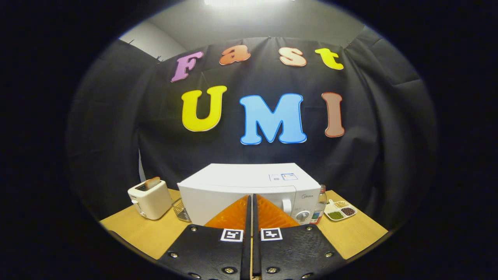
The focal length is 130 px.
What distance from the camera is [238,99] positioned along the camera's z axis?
64.1 cm

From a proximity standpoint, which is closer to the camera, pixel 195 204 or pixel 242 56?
pixel 195 204

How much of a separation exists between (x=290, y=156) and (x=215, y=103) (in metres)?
0.515

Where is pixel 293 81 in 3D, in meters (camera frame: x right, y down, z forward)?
(0.228, -0.404, 0.605)

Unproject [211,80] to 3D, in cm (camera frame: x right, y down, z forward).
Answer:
(-25.3, -45.4, 66.9)

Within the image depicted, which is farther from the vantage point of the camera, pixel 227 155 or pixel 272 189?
pixel 227 155

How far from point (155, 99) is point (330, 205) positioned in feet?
4.265

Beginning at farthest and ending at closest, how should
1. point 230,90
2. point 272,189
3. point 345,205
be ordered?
point 230,90 > point 345,205 > point 272,189

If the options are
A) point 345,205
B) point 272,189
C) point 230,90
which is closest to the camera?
point 272,189

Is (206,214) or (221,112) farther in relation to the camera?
(221,112)

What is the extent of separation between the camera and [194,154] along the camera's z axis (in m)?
0.683

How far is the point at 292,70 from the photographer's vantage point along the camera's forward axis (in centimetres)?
60.7

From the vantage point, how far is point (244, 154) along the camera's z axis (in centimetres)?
64.9

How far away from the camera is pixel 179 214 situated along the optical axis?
0.378 metres

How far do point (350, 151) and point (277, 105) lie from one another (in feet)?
1.711

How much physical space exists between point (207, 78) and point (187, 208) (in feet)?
2.657

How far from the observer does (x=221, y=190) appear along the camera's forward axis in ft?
0.922

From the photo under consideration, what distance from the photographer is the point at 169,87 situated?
0.687 meters

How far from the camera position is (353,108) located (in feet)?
1.828

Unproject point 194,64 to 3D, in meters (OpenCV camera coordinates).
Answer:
(-0.428, -0.691, 0.688)

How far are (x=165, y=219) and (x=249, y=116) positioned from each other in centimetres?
70.3

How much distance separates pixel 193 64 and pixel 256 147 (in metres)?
0.840

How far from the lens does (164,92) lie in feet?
2.247
